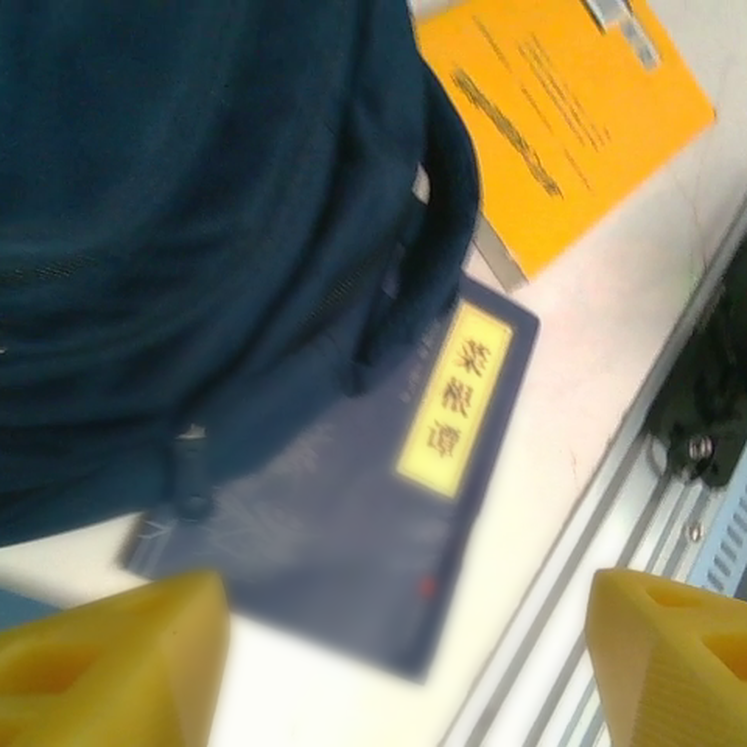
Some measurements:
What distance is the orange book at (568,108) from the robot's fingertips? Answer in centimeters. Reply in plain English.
33.0 cm in a straight line.
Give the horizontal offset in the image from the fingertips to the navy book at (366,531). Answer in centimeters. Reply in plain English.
Probably 1.6 cm to the left.
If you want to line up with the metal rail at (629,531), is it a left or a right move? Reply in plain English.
I'd say right.
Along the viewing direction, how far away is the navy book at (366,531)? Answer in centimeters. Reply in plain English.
Looks like 26.3 cm.
